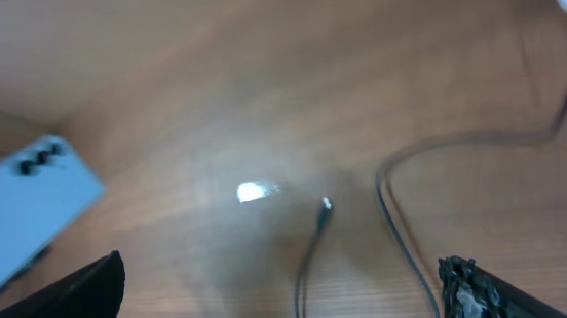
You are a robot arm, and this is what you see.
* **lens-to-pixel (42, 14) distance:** 62.3 cm
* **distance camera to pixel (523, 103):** 32.2 cm
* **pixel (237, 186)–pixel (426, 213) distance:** 27.3 cm
